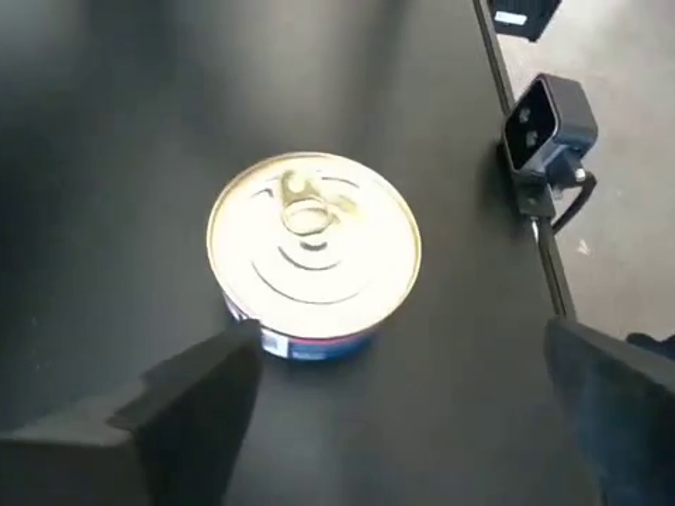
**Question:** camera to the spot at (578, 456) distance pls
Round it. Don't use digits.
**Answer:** Twenty centimetres.

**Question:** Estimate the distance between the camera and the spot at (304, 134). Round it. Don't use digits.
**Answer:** Twenty-seven centimetres.

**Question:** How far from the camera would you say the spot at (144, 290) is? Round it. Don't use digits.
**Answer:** Twenty-one centimetres.

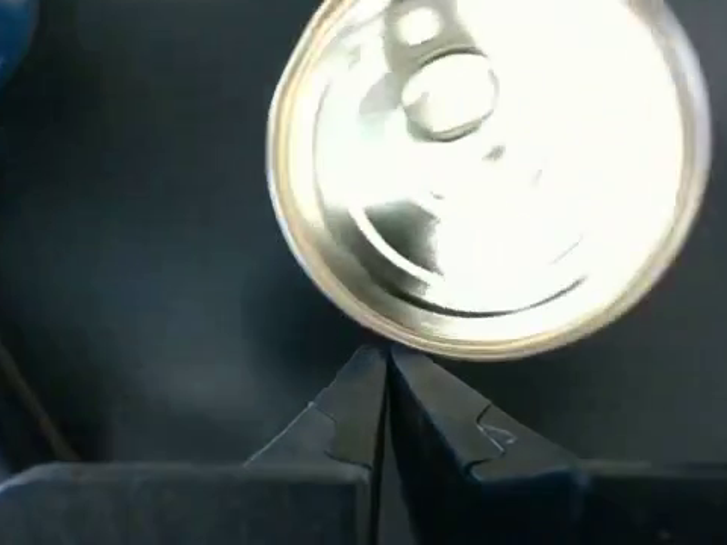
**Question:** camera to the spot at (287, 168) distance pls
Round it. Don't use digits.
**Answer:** Ten centimetres.

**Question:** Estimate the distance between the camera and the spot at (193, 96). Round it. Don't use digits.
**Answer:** Fourteen centimetres.

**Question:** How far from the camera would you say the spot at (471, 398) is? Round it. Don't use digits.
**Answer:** Eight centimetres.

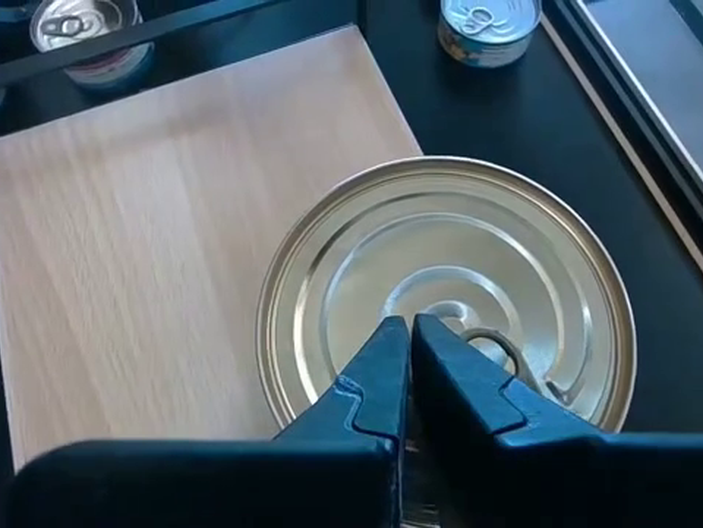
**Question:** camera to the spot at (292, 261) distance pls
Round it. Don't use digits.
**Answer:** Twelve centimetres.

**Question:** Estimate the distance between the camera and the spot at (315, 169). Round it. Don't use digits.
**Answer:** Twenty-two centimetres.

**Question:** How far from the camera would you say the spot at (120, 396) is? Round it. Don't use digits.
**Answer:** Nineteen centimetres.

